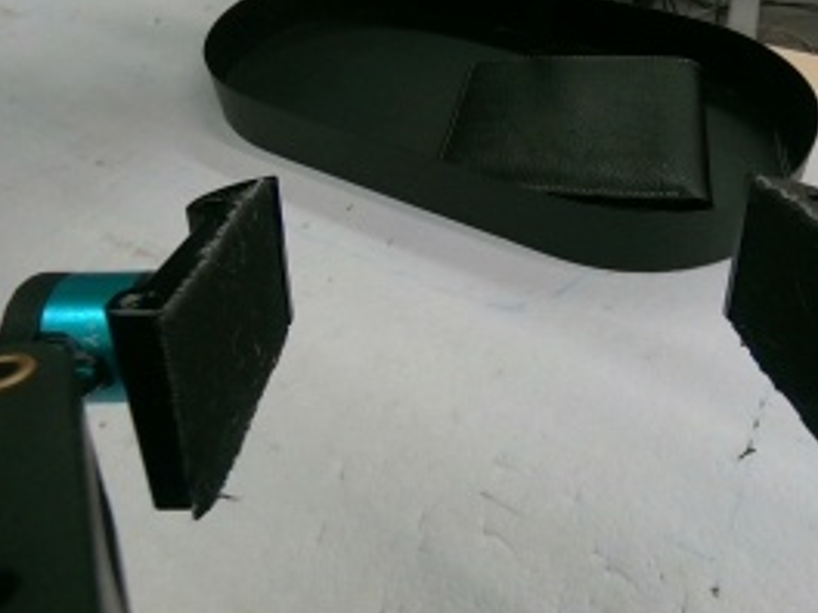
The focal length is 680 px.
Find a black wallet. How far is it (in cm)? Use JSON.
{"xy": [580, 125], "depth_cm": 29.3}
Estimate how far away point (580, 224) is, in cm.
24.4
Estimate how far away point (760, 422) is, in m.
0.207
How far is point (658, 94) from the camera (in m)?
0.301
